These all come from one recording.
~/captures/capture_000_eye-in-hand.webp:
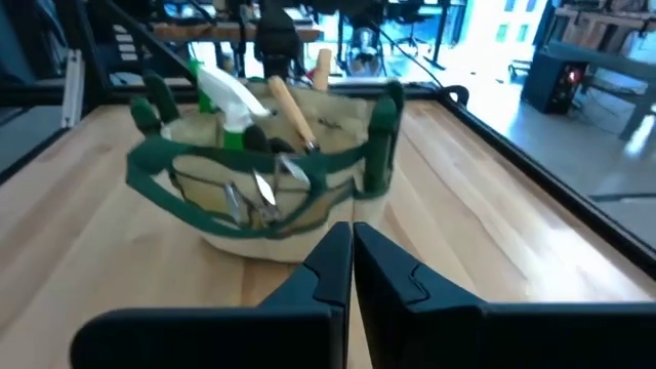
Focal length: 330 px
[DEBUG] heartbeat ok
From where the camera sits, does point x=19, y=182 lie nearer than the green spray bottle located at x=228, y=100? Nope
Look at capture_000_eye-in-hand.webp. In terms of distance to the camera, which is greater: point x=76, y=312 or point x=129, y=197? point x=129, y=197
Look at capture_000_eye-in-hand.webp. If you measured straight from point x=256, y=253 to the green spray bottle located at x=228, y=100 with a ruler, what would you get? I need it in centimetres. My estimate is 14.3cm.
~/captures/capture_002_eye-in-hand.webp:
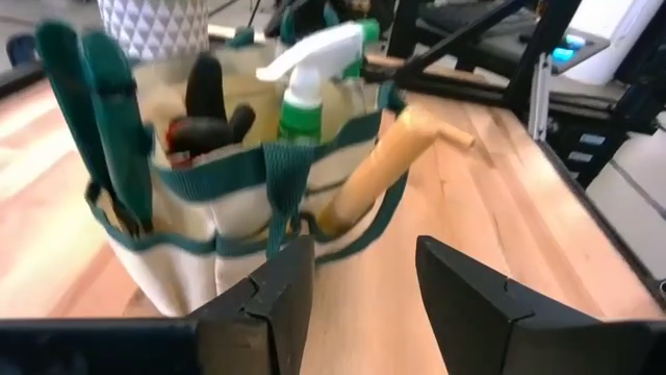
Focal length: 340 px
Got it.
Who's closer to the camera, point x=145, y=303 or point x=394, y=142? Point x=394, y=142 is in front.
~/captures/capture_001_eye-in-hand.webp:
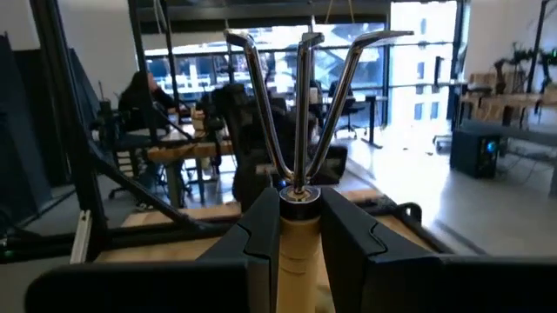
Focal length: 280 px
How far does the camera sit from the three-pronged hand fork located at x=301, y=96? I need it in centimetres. 9.0cm.
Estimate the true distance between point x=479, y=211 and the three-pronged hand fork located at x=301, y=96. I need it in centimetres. My estimate is 284.2cm.
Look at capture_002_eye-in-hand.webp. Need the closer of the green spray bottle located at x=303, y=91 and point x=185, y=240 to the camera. Point x=185, y=240 is closer to the camera.
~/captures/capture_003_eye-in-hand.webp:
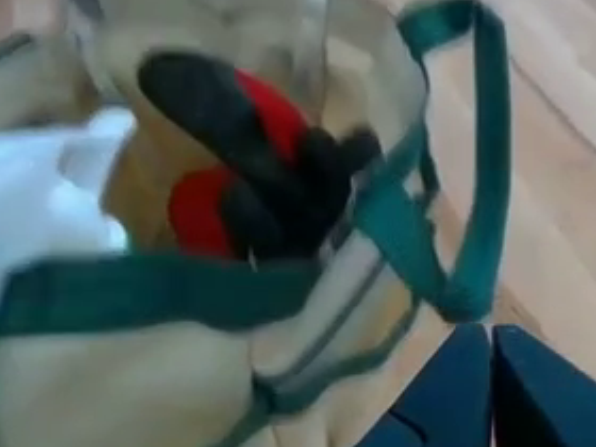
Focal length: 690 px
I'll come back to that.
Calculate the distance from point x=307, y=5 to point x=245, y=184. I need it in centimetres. Estimated: 7.5cm.
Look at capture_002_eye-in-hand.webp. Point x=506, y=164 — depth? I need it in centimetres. Its depth is about 46.8cm.
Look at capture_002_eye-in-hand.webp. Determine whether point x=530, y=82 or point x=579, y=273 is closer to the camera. Going with point x=579, y=273.
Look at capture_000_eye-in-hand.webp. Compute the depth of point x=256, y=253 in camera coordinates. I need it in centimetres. Somewhere near 31.9cm.
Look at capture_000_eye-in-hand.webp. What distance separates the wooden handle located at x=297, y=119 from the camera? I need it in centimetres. Roughly 32.3cm from the viewpoint.
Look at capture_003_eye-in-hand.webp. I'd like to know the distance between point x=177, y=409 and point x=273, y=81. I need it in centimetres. approx 14.0cm
